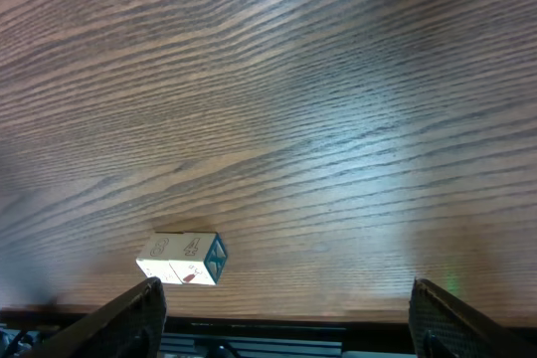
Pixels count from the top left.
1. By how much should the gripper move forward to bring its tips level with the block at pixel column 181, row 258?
125 mm.
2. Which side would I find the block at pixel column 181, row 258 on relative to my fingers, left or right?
Left.
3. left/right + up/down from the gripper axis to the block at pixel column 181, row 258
Left: 80 mm / down: 86 mm.
